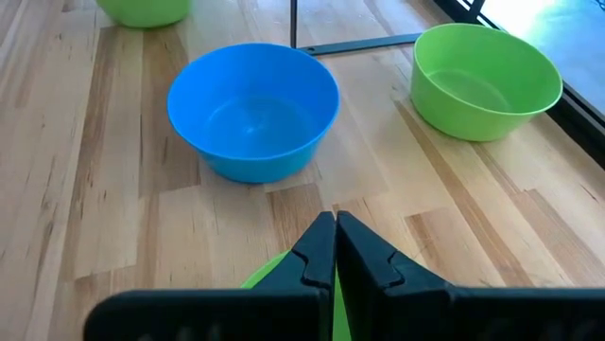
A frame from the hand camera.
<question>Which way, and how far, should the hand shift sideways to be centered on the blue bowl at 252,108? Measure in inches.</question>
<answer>2.3 in left</answer>
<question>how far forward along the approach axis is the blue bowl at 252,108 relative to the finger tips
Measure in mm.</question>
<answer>approximately 175 mm</answer>
